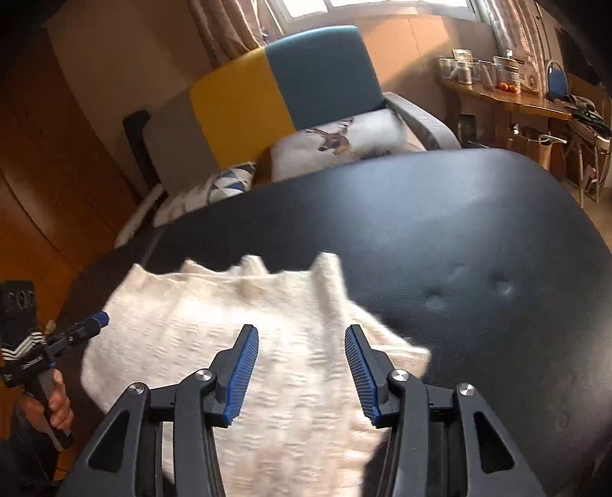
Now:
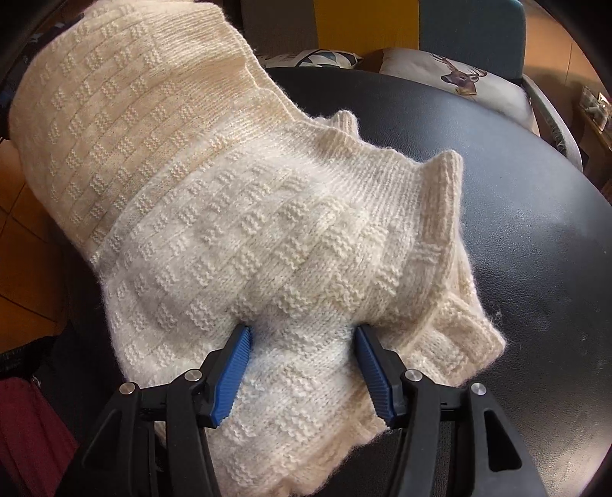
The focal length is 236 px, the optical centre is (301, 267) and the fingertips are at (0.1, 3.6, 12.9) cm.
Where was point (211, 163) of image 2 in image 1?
[178, 338]
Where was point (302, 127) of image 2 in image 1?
[223, 287]
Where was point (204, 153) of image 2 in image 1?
[171, 334]
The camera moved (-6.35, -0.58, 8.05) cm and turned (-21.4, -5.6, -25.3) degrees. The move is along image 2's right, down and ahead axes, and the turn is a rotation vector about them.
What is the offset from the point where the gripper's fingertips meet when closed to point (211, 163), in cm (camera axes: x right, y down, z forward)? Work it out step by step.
Same point in image 1: (178, 338)
Lens distortion: too large to triangulate
Depth by eye ≈ 15.5 cm
Right of the camera ≈ -6.7 cm
Down from the camera ≈ -7.7 cm
From the fingertips = (right, down, depth) - fingertips = (-6.7, -7.7, 15.5) - (0.1, 3.6, 12.9) = (-6.8, -11.3, 2.6) cm
Between the fingers? no
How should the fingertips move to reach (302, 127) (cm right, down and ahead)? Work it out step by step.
Same point in image 1: (223, 287)
Lens distortion: too large to triangulate
Depth by eye ≈ 17.9 cm
Right of the camera ≈ 0.1 cm
Down from the camera ≈ -12.1 cm
From the fingertips = (right, down, depth) - fingertips = (0.1, -12.1, 17.9) - (0.1, 3.6, 12.9) = (0.0, -15.7, 5.0) cm
Between the fingers? no
